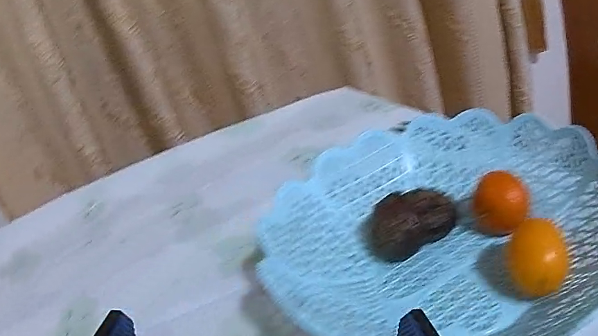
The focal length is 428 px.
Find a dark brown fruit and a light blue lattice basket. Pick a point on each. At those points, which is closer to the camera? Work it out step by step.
Dark brown fruit: pixel (411, 219), depth: about 24.0 cm
Light blue lattice basket: pixel (572, 169), depth: about 21.4 cm
Depths: 21.4 < 24.0
Closer to the camera: light blue lattice basket
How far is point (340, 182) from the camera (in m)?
0.289
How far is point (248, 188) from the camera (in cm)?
41.6
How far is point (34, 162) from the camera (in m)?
0.716
